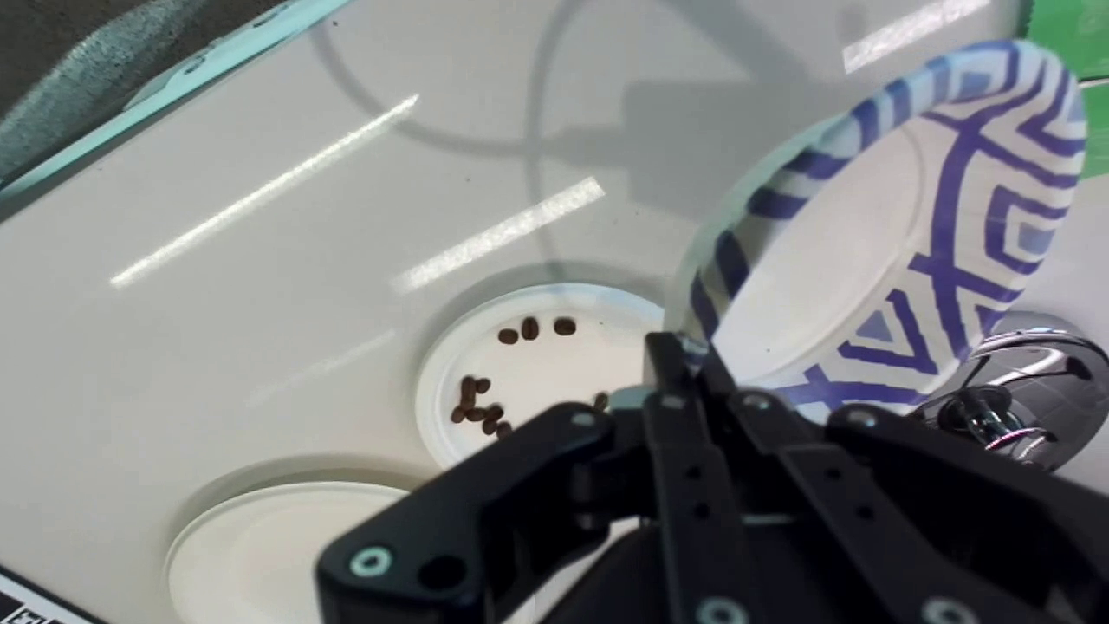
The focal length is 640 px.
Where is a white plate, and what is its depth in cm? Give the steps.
Position in the image: (552, 369)
Endpoints: (416, 407), (651, 303)
Size in pixels = √((651 - 416)² + (407 - 303)²) = 257 px
Real size ≈ 12.6 cm
Distance = focal length · real size / size in pixels = 640 · 12.6 / 257 = 31.4 cm
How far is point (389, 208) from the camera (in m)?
0.27
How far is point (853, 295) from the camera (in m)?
0.24
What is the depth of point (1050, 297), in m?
0.31
